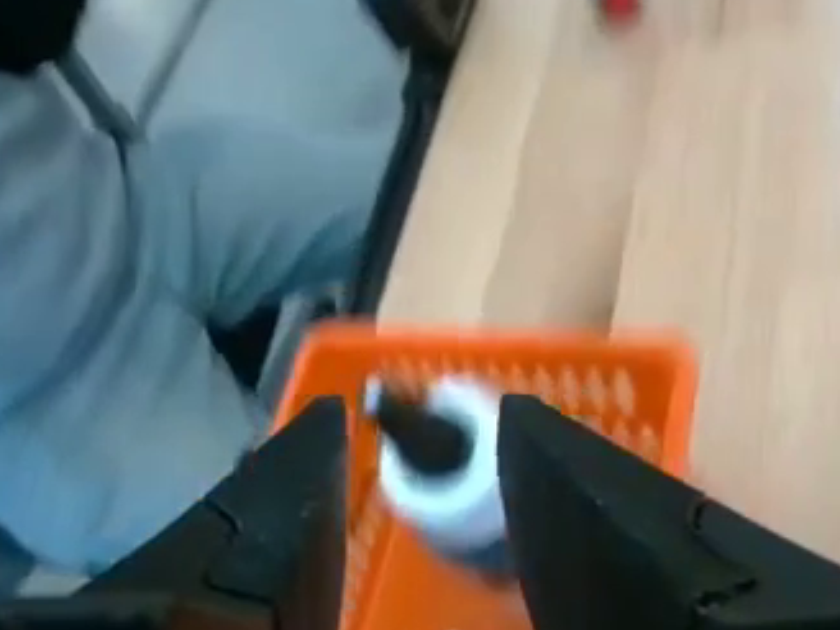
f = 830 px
Query: Work out whether, in its camera frame, the gripper shifts up or down to point straight at the white-capped small bottle seen at (441, 459).
Result: Down
Query: Does the TCP fall short of the white-capped small bottle seen at (441, 459) after 0.02 m along its heading?
Result: Yes
Query: Left/right offset of the orange bin seen at (490, 354) with respect to the end effector?
Result: Right by 0.029 m
Query: Along the line the hand is pointing, how far ahead of the fingertips does the orange bin seen at (490, 354) lie?
Result: Approximately 0.101 m
Query: What is the lateral distance, with direction, from the gripper tips to the white-capped small bottle seen at (441, 459)?
Result: Right by 0.008 m
